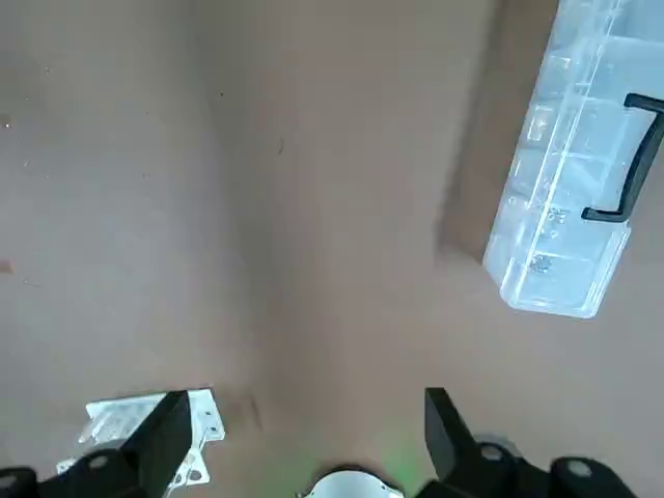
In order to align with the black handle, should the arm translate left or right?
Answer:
right
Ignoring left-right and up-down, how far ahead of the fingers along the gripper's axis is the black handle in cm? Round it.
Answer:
27
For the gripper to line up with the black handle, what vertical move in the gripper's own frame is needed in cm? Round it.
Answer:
12 up
